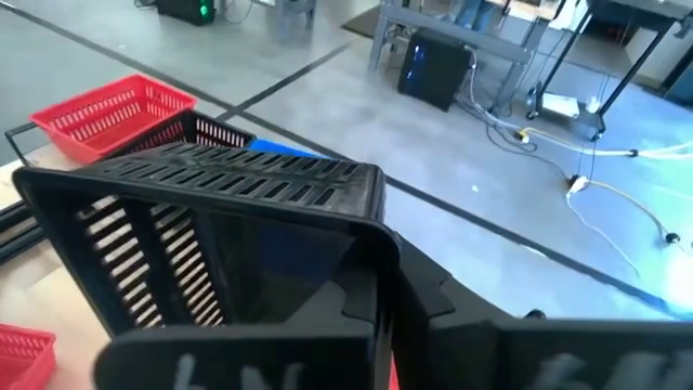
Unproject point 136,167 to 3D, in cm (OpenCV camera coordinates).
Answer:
(-7.0, -0.9, 12.0)

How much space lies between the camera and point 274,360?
35 mm

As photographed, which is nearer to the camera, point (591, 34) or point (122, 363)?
point (122, 363)

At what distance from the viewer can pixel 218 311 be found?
19.8 centimetres

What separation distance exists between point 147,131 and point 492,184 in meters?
1.90

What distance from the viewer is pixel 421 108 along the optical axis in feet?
8.23

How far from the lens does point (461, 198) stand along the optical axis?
73.39 inches

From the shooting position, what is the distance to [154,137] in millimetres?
451

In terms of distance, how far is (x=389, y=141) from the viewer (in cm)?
215.0

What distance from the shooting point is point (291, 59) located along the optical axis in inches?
108.90

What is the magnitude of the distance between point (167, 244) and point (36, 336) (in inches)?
13.65

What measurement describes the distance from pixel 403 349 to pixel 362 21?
13.136 ft

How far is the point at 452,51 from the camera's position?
2274mm

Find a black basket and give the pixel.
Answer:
(206, 206)

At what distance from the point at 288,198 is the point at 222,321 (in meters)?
0.14

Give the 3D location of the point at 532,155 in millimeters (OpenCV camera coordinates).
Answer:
(1253, -246, 2283)

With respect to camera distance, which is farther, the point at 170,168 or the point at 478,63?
the point at 478,63

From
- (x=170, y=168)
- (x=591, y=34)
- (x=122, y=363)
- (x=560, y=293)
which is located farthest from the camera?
(x=591, y=34)
